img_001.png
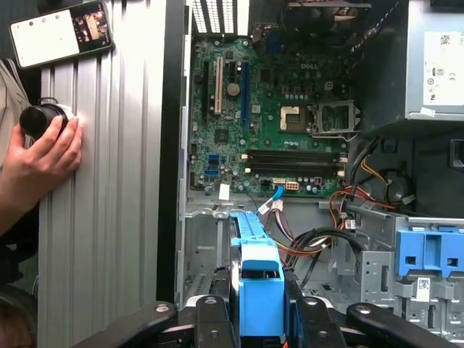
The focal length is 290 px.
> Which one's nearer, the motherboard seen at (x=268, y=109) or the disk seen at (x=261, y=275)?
disk
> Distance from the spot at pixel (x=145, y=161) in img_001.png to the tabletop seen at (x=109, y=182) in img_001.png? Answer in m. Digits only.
0.068
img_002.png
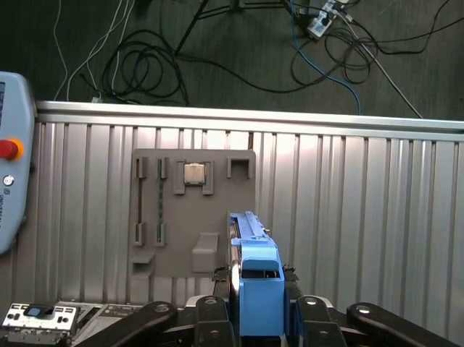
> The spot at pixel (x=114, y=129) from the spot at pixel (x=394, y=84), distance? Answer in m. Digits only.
1.310
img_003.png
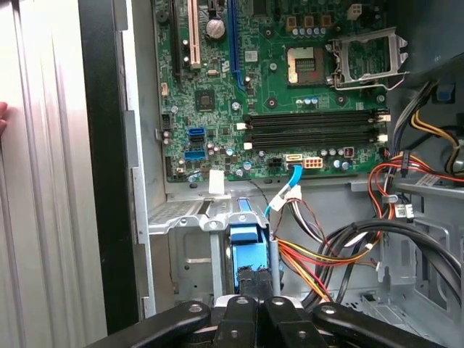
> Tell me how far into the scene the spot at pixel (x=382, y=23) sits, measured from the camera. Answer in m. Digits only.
0.309
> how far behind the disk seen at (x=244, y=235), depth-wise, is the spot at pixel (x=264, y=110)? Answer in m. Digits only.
0.144
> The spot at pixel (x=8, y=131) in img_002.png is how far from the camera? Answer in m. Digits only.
0.452
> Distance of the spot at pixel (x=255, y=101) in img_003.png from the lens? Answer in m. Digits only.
0.318
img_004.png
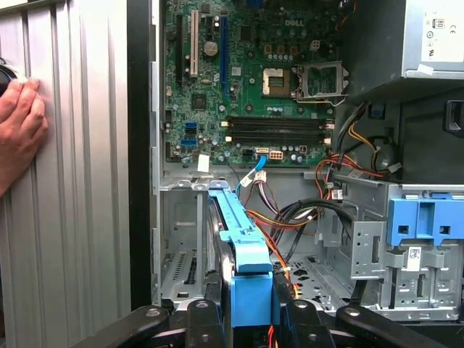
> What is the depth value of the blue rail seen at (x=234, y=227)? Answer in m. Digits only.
0.176
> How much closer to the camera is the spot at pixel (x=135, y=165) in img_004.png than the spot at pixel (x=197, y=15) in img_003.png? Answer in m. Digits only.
0.046
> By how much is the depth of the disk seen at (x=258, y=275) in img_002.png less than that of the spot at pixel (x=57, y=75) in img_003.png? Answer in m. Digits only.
0.194
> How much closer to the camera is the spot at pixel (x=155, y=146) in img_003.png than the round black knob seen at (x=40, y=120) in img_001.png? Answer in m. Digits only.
0.132
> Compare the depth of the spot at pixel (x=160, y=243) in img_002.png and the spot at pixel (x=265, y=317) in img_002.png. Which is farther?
spot at pixel (x=160, y=243) in img_002.png
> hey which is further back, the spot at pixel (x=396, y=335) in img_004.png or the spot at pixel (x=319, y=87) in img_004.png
spot at pixel (x=319, y=87) in img_004.png
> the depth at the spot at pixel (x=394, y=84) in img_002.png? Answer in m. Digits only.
1.316
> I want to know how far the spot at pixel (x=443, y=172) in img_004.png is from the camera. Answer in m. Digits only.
0.348
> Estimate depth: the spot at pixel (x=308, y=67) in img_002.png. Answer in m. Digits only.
1.319
